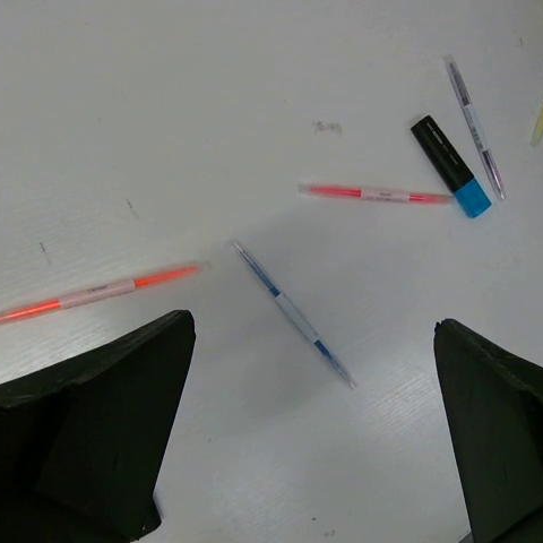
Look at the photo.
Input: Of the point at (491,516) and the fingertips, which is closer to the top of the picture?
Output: the fingertips
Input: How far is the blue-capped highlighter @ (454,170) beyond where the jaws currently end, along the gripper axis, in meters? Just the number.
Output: 0.258
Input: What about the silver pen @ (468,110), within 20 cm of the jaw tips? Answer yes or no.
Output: no
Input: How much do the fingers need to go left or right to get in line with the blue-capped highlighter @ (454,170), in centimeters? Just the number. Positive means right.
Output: +12.0
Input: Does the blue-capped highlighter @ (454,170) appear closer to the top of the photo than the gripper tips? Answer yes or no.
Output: yes
